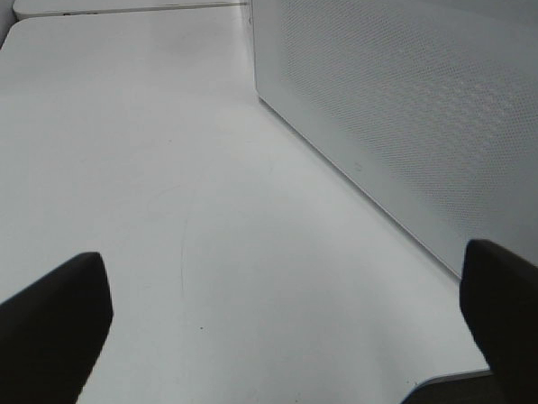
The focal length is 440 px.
sideways alignment to the microwave at (x=433, y=87) (centimetres): 10.4 right
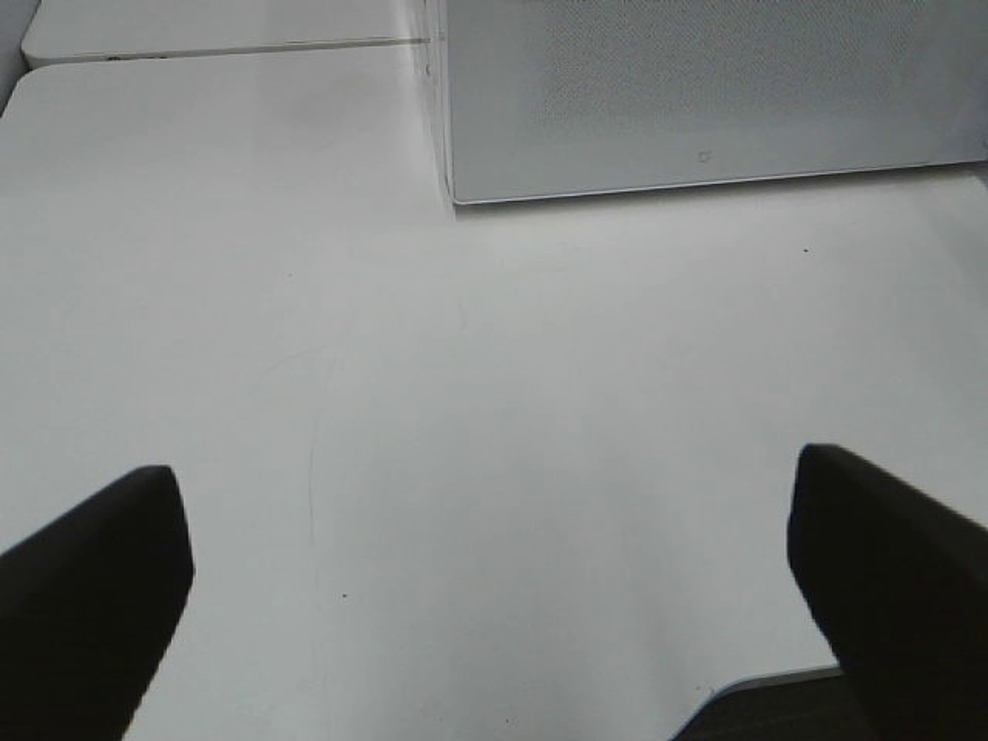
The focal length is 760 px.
sideways alignment to the microwave at (x=561, y=96) (centimetres): 4.8 right
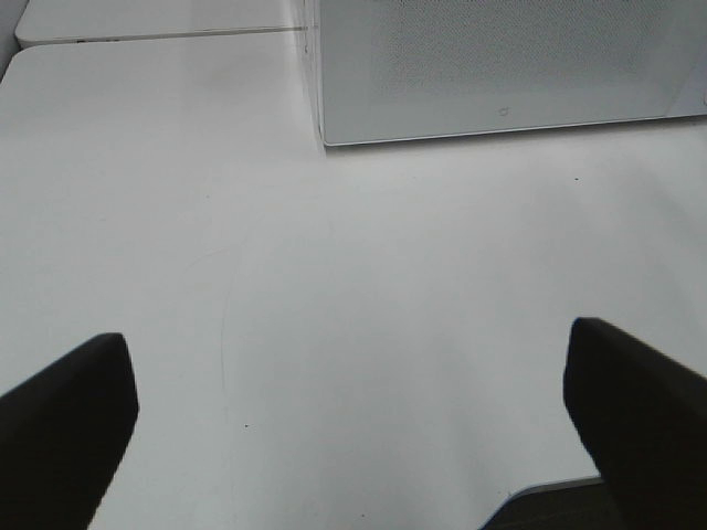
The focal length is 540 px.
sideways alignment to the microwave at (x=401, y=69) (centimetres): 4.8 right
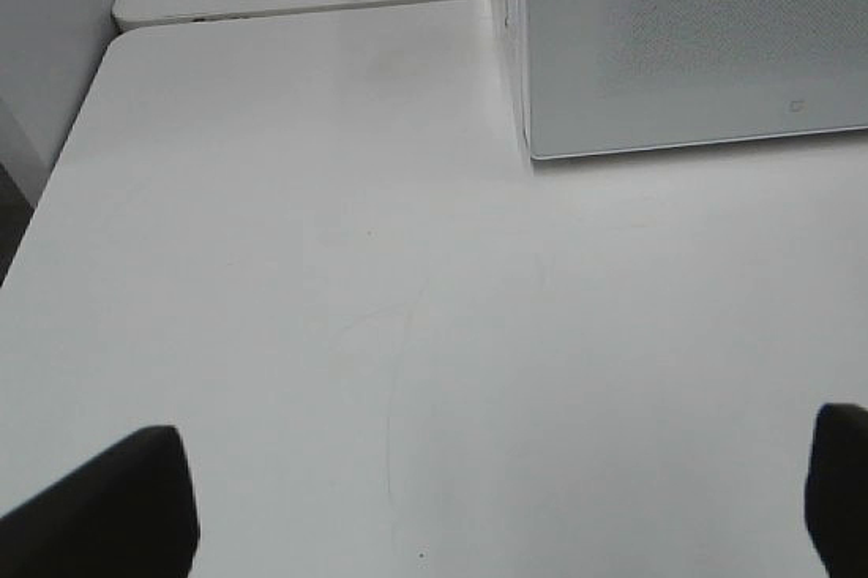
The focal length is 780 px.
sideways alignment to the microwave at (x=643, y=48) (centimetres): 9.0 right
